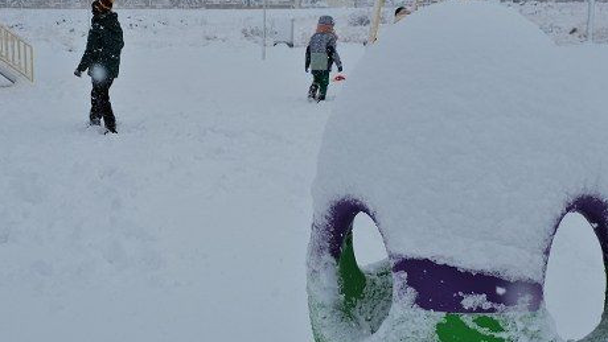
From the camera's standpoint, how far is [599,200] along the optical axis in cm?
228

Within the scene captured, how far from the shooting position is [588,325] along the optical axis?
14.9 ft

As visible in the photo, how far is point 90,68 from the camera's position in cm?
1007

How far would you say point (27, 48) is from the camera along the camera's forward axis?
57.0 ft

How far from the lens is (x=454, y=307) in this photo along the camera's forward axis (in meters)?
2.13

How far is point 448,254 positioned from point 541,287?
282mm

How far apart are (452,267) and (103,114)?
8814 mm

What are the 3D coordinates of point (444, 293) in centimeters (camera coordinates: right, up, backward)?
(37, -32, -213)

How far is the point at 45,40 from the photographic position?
30637 millimetres

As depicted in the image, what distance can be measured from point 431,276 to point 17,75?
15.8m

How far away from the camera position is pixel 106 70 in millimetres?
9979

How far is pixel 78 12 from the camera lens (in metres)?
44.8

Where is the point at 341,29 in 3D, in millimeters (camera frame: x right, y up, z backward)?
(1597, 6246, -34485)

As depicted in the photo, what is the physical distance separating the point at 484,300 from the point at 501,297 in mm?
45

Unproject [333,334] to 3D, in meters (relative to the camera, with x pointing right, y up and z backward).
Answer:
(0.08, -0.50, -2.41)

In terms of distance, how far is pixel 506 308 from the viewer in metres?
2.13
